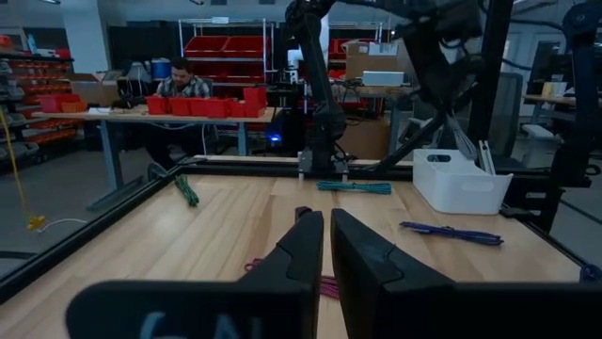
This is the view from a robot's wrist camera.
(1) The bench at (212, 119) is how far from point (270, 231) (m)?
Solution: roughly 1.90 m
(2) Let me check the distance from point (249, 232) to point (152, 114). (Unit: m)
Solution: roughly 2.27 m
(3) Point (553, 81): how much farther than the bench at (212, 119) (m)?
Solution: roughly 1.88 m
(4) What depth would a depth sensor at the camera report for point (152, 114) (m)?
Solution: roughly 2.41 m
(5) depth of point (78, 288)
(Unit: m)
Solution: roughly 0.37 m
